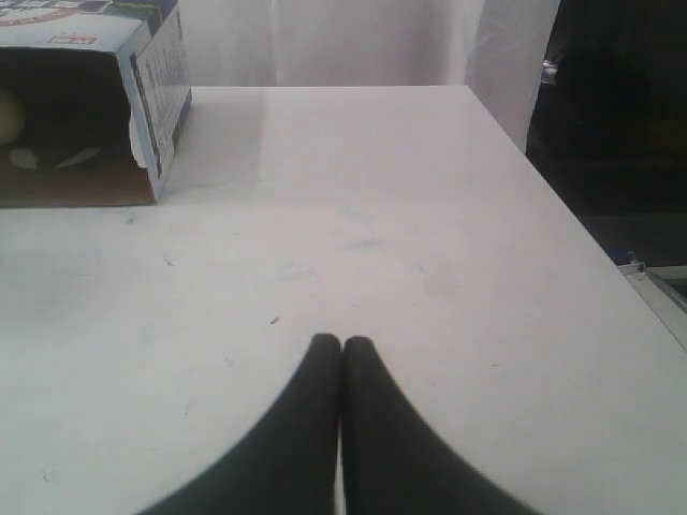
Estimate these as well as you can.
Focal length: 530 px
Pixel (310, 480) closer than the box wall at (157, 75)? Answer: Yes.
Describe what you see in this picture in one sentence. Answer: Your dark gripper points out over a mostly empty, slightly marked white tabletop, with an open cardboard box at the far left and a dark area beyond the table on the right.
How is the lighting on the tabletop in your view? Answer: Fairly bright and even
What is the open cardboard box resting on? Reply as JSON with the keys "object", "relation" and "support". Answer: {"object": "open cardboard box", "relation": "on", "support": "white tabletop"}
